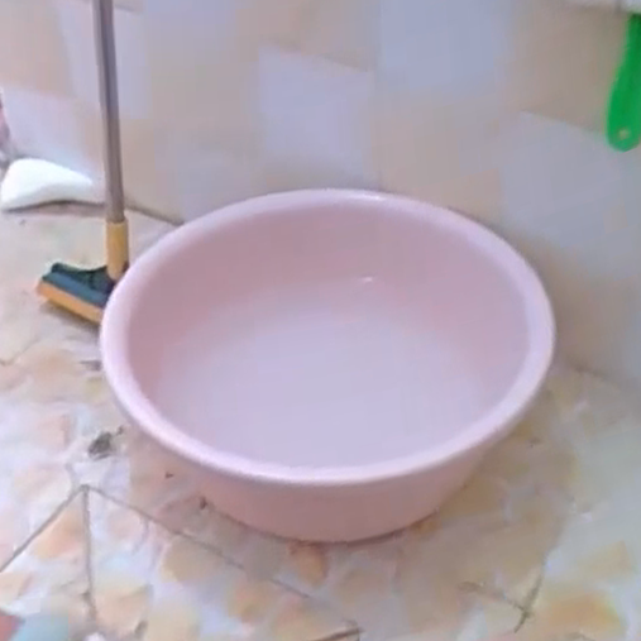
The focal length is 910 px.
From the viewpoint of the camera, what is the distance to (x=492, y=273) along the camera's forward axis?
87.9 centimetres

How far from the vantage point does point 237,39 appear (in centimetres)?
100.0

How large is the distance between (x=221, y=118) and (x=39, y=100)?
268mm

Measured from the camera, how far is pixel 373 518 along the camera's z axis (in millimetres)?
806

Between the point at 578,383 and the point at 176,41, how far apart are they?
589 mm

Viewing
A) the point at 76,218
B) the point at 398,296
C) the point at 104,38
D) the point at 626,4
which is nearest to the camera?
the point at 626,4

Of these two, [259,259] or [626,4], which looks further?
[259,259]

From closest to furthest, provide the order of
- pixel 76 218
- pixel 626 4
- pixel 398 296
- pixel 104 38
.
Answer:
pixel 626 4 → pixel 398 296 → pixel 104 38 → pixel 76 218

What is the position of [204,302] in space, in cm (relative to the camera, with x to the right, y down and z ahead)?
(-12.3, -2.0, 97.5)

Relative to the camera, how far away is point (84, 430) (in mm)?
914

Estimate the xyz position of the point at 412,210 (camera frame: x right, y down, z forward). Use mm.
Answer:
(93, -111, 901)

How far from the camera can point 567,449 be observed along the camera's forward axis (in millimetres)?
862

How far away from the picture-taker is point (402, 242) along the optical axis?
0.899 m

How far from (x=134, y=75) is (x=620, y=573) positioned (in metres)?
0.760

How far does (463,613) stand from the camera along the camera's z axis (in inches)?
30.04

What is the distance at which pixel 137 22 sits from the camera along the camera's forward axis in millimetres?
1013

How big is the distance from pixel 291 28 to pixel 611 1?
0.390 m

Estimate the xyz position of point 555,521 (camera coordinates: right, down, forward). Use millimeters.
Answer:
(209, 177, 812)

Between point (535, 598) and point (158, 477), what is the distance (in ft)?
1.163

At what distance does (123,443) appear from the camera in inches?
35.64

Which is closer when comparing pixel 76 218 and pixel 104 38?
pixel 104 38

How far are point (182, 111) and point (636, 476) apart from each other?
0.666 meters

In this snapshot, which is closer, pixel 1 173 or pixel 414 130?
pixel 414 130
